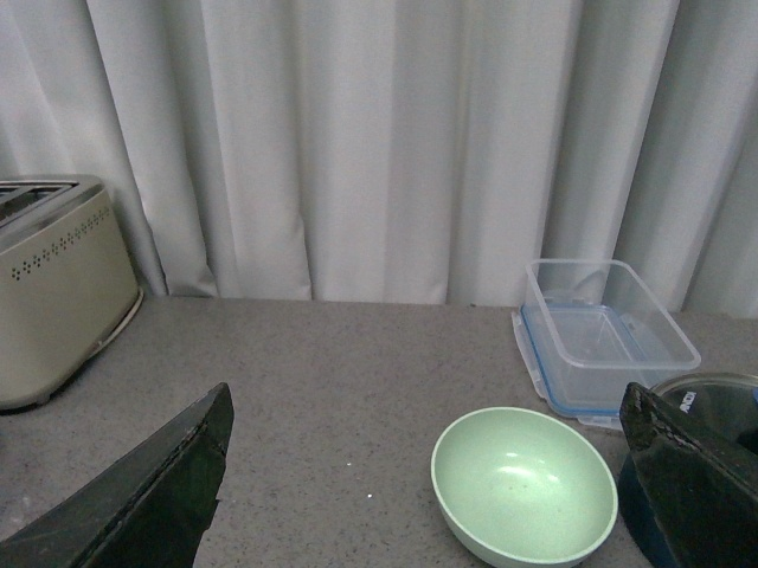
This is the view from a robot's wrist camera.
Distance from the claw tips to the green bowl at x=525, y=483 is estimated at 358 mm.
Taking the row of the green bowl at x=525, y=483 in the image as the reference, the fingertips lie above it.
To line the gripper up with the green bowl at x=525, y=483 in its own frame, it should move 117 mm right and 278 mm down.
